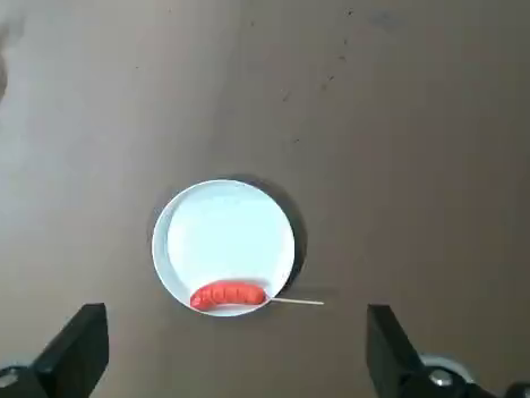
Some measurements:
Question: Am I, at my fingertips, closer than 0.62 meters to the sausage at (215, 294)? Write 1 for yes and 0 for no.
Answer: 1

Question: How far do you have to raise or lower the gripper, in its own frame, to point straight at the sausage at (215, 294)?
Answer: 0.171 meters down

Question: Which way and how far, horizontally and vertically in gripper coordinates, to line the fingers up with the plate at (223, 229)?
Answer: 0.046 meters left and 0.091 meters down

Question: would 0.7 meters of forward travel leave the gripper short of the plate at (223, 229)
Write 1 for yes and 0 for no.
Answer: 0

